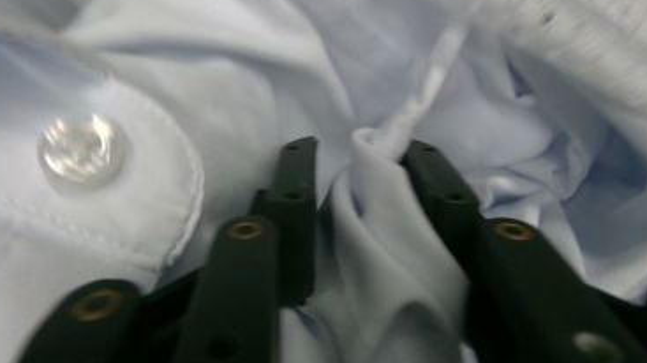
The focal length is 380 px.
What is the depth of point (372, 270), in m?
0.073
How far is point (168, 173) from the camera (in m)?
0.096
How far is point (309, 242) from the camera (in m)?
0.074
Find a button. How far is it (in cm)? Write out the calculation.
Position in the image: (81, 145)
Opposite edges: (81, 118), (81, 185)
Apparent size = 185 - 118 = 67 px
True size ~ 1.6 cm
Distance = focal length * true size / apparent size = 380 * 1.6 / 67 = 9.1 cm
